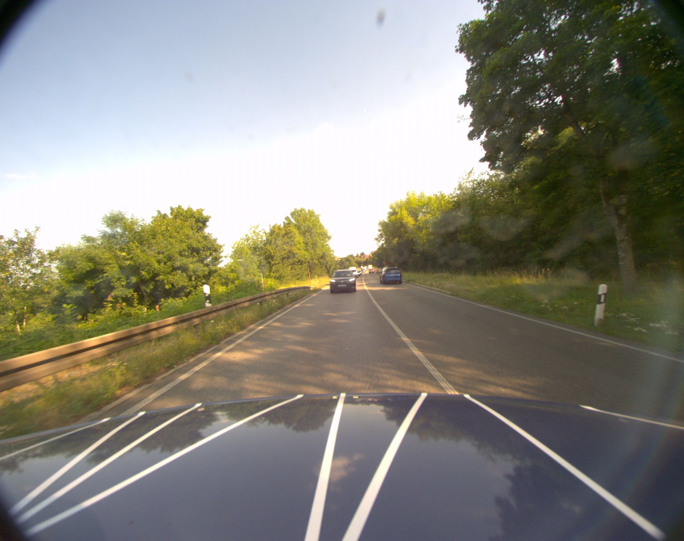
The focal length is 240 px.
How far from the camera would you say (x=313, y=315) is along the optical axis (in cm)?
908

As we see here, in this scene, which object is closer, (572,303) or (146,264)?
(572,303)

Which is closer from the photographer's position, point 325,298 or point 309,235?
point 325,298

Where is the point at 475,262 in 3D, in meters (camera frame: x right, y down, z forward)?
(16.25, -1.34, 29.42)

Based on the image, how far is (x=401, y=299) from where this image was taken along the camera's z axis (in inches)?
492

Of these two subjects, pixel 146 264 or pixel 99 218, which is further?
pixel 99 218

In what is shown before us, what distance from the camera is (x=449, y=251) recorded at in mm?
35404

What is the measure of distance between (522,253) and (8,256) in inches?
1619

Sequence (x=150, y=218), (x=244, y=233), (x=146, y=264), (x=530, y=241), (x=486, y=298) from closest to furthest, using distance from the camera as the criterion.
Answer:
(x=486, y=298), (x=146, y=264), (x=150, y=218), (x=530, y=241), (x=244, y=233)

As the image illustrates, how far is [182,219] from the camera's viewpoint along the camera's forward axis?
57.8 feet

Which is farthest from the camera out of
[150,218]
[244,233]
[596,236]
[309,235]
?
[309,235]

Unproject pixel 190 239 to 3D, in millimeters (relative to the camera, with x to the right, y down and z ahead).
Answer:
(-12004, -2603, 18878)

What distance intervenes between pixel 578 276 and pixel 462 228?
12403 millimetres

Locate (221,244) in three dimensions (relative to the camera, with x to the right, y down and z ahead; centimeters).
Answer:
(-1048, -246, 2055)

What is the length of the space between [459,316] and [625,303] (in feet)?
15.9

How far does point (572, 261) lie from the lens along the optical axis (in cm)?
1798

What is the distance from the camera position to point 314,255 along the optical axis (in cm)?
4599

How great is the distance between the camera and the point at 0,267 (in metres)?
15.7

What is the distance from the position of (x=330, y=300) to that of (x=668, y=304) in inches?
491

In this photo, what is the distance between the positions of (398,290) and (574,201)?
45.4ft

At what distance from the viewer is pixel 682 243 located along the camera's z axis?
12107 millimetres

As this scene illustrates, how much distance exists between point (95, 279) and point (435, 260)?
1640 inches

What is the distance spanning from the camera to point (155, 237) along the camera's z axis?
649 inches
